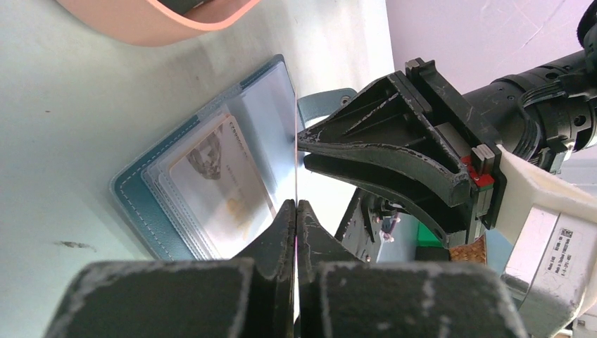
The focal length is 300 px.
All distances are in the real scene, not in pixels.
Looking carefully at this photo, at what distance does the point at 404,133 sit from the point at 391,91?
3.4cm

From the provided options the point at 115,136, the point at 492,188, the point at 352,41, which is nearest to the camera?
the point at 115,136

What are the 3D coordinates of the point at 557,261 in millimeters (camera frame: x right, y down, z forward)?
(97, 34, 112)

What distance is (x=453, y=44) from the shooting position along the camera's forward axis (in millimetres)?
605

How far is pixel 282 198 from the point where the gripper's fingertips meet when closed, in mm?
70

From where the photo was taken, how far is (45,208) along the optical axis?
102 millimetres

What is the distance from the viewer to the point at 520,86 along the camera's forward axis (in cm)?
16.9

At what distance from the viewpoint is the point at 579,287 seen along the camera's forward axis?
4.20 inches

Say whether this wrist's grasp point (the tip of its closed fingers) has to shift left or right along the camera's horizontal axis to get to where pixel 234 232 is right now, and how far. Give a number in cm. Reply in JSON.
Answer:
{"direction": "left", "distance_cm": 3.5}

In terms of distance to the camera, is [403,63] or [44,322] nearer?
[44,322]

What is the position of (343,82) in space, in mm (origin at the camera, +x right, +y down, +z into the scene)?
(51, -103, 355)

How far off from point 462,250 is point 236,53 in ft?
2.472

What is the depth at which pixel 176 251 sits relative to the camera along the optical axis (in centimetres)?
13.8

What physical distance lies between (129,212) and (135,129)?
0.120 ft

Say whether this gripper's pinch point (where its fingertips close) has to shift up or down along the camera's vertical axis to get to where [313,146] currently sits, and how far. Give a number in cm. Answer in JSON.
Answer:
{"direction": "up", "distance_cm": 3.4}

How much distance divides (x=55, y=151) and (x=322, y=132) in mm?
152

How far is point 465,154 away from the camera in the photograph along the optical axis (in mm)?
153

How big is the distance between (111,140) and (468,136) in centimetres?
16.6

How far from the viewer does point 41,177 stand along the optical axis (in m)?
0.101

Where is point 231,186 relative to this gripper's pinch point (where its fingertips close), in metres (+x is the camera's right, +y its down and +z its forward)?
(-0.036, -0.009, 0.016)

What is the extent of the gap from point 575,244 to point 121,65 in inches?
7.60

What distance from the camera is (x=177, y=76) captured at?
0.150m

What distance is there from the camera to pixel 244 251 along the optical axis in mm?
85

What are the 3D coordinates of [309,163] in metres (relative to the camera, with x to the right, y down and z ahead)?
(0.007, -0.005, 0.236)

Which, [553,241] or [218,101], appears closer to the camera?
[553,241]

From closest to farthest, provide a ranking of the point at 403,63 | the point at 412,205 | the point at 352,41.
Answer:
the point at 412,205
the point at 352,41
the point at 403,63
